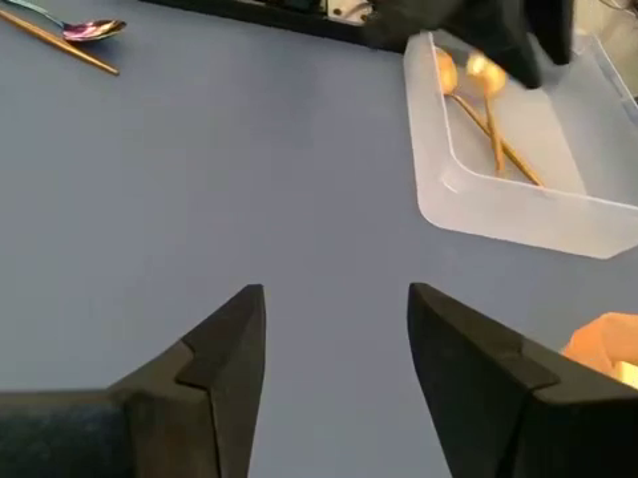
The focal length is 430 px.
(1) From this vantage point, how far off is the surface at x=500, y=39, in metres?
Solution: 0.266 metres
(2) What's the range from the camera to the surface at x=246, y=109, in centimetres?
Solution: 36.7 centimetres
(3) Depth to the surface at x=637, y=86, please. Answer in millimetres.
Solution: 2451 millimetres
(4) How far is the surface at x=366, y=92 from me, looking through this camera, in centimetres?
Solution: 42.0 centimetres
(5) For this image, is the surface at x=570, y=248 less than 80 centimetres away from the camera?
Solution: yes
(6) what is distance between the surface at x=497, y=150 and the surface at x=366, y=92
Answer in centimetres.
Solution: 13.4 centimetres
